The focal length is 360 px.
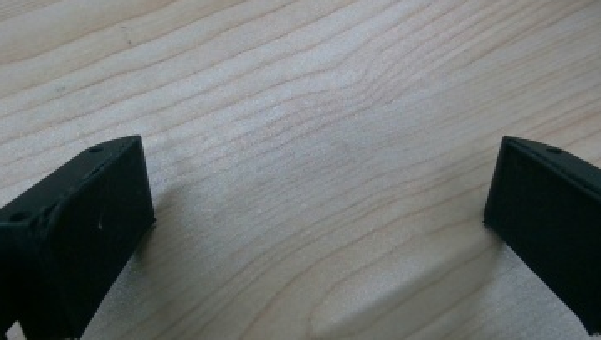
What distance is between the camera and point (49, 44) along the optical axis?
0.387ft

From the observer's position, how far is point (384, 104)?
119 mm

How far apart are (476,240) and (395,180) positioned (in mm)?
29

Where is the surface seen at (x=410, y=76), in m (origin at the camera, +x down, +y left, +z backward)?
(-0.032, -0.038, -0.123)

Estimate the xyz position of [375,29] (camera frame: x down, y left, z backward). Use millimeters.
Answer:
(-50, -27, -129)

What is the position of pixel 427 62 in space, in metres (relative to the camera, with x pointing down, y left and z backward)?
(-0.037, -0.044, -0.125)

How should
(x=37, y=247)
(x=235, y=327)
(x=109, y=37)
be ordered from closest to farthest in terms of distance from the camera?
1. (x=37, y=247)
2. (x=235, y=327)
3. (x=109, y=37)

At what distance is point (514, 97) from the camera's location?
122 mm

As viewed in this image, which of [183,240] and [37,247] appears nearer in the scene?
[37,247]

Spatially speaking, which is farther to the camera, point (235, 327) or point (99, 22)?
point (99, 22)

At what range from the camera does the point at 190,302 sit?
0.097 m

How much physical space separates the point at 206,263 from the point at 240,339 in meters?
0.022

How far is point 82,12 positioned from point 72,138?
0.047 metres

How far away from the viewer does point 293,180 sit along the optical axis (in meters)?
0.109

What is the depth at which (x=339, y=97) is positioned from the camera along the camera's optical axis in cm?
11.9

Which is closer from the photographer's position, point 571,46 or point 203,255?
point 203,255

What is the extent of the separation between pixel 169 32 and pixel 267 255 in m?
0.083

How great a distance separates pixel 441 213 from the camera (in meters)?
0.108

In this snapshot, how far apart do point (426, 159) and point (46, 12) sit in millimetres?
136

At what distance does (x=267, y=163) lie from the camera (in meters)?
0.111

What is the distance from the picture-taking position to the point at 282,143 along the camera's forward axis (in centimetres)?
11.3

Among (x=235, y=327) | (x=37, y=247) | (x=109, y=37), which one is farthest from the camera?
(x=109, y=37)

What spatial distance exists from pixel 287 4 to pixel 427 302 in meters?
0.109
